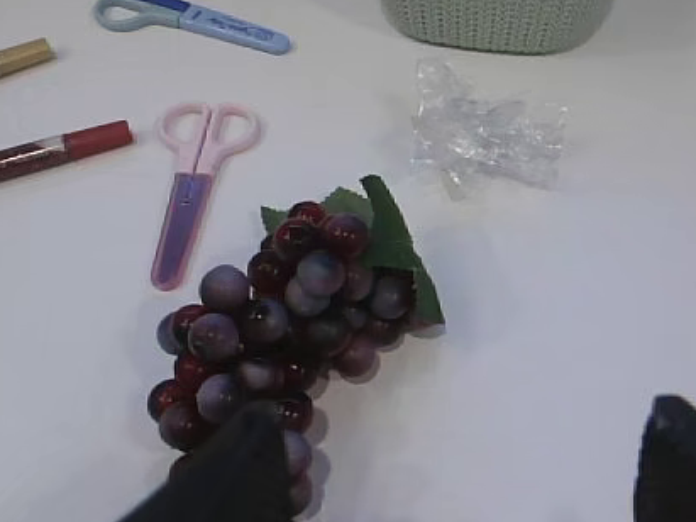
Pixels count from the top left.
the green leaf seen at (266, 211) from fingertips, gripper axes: left 9.1 centimetres, then down 8.2 centimetres, then forward 29.0 centimetres
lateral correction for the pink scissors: left 13.2 centimetres
